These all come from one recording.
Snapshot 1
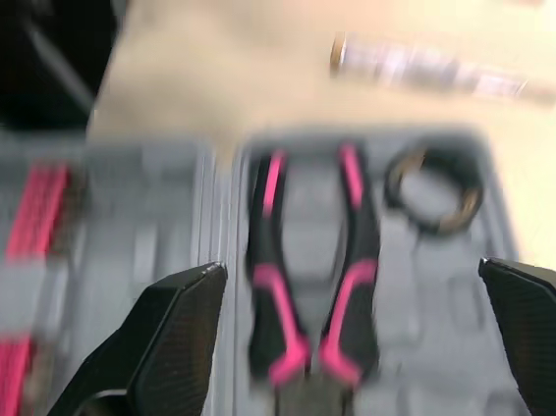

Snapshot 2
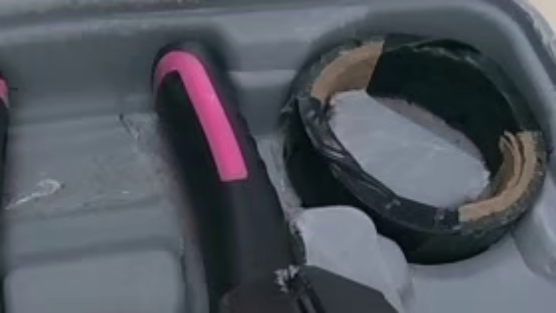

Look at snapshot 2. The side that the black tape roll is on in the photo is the right.
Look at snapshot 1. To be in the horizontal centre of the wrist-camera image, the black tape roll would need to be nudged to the left.
